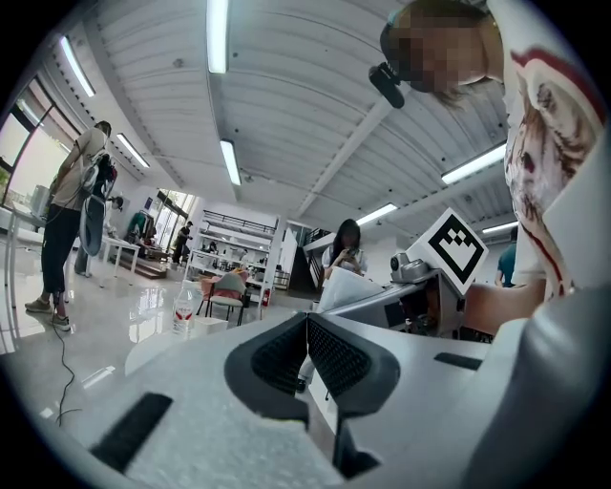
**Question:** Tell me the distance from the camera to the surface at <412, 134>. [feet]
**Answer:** Maybe 4.5 feet.

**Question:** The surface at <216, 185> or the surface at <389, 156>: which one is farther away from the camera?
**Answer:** The surface at <216, 185> is further away.

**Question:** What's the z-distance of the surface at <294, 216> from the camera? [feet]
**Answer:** Somewhere near 14.6 feet.

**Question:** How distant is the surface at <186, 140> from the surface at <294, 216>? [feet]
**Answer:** Approximately 11.1 feet.

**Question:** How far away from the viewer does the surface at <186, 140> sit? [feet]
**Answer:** Maybe 6.4 feet.

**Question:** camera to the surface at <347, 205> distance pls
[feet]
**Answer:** It's 11.4 feet away.

